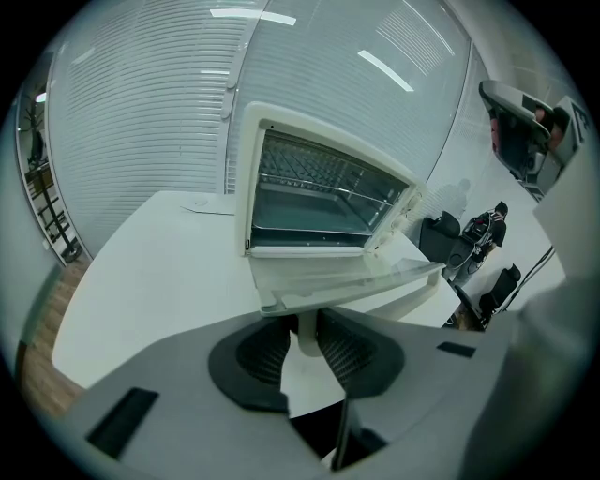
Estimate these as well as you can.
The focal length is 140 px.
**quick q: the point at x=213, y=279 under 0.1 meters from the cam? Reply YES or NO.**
NO

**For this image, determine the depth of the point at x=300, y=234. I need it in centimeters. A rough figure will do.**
34 centimeters

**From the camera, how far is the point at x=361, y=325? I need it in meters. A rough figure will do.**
0.07 meters

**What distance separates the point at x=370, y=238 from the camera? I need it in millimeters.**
364 millimeters

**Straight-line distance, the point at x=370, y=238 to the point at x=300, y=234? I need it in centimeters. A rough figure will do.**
19 centimeters

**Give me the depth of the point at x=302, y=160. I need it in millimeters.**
394 millimeters

